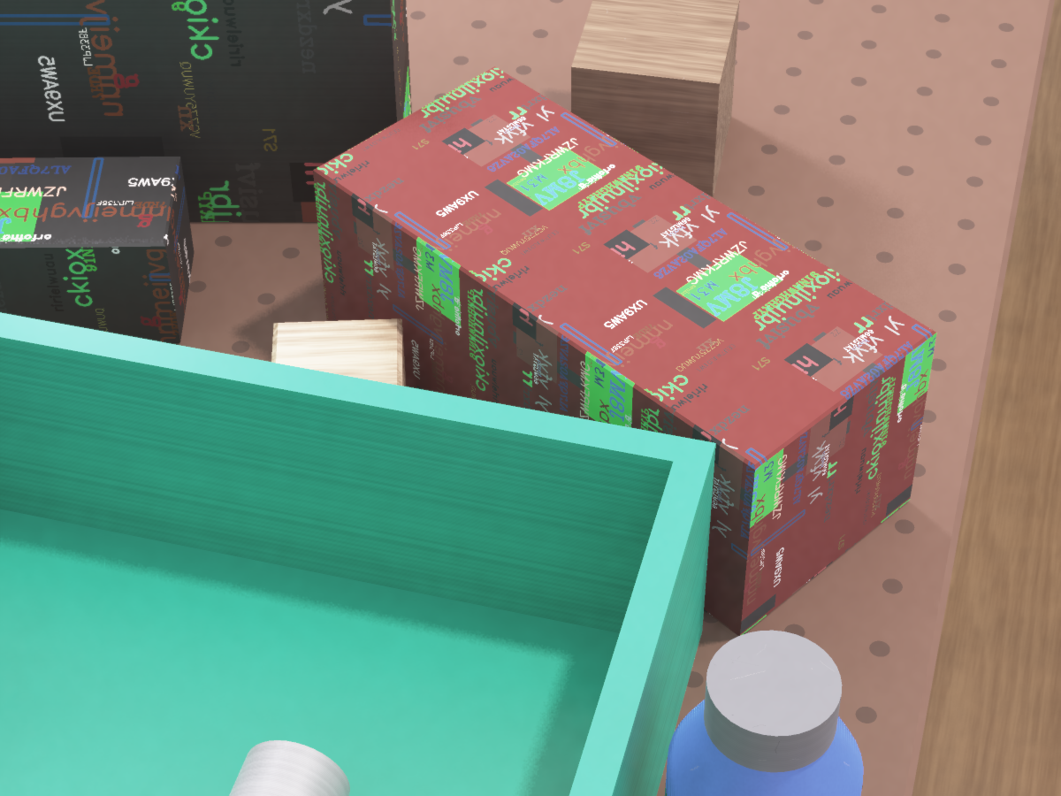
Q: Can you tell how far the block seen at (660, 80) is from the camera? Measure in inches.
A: 29.4 in
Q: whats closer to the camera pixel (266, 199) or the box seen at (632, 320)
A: The box seen at (632, 320)
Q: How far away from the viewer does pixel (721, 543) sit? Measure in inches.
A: 24.3 in
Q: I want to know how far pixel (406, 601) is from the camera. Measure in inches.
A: 25.3 in
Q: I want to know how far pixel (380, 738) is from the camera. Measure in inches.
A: 23.9 in
